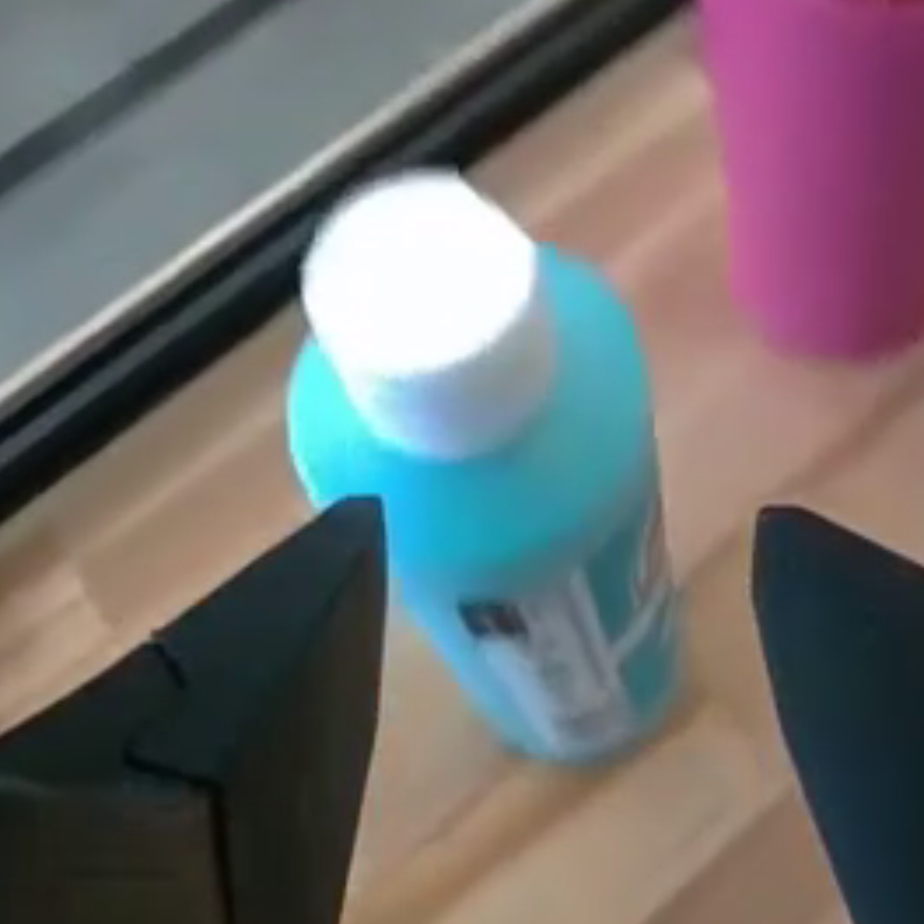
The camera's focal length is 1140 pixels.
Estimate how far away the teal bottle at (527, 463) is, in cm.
15.1
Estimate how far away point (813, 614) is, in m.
0.091
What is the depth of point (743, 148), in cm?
23.4
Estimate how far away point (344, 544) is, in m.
0.095
